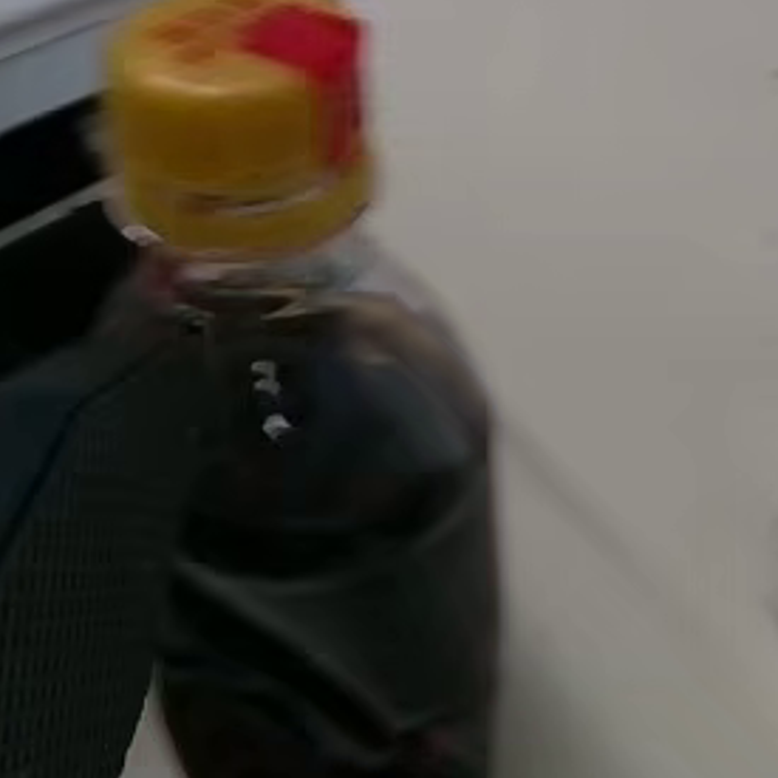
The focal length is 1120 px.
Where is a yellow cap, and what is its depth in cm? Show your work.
Pixel: (233, 103)
Edge pixels: (108, 117), (360, 117)
Size in pixels = 360 - 108 = 252 px
Actual size ≈ 2.7 cm
Depth = focal length × actual size / size in pixels = 1120 × 2.7 / 252 = 12.0 cm
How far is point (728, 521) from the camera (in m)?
0.28
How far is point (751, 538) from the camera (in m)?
0.28
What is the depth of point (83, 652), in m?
0.07
